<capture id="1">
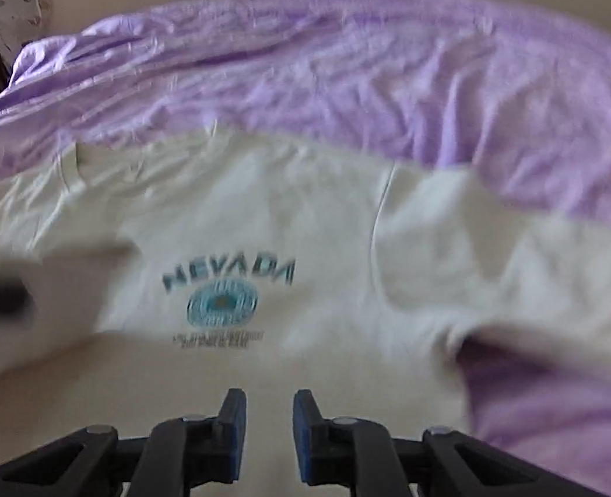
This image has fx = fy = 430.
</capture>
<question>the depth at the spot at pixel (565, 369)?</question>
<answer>around 20.8 cm</answer>
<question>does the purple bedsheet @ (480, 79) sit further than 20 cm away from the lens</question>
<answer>yes</answer>
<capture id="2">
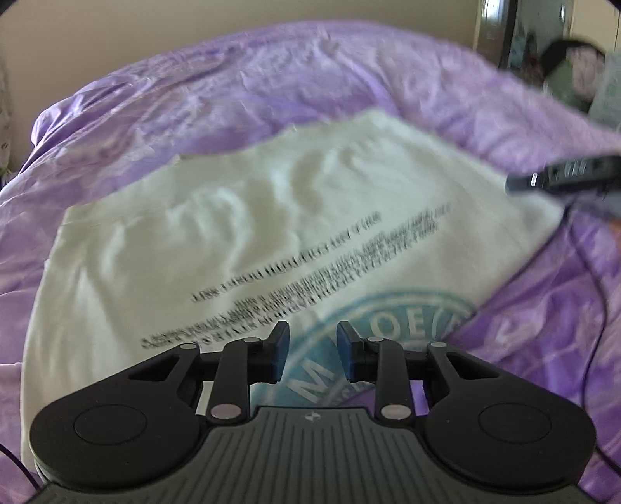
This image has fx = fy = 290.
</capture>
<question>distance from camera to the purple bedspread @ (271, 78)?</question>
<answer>around 50.2 cm</answer>
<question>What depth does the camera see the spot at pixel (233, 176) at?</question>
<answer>around 30.6 cm</answer>
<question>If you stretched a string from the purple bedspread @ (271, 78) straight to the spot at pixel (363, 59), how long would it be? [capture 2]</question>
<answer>around 23.8 cm</answer>
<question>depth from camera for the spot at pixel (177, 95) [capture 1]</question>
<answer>around 52.2 cm</answer>
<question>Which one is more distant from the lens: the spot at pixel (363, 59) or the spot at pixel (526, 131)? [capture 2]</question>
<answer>the spot at pixel (363, 59)</answer>
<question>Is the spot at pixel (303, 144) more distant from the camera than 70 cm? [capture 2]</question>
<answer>no</answer>
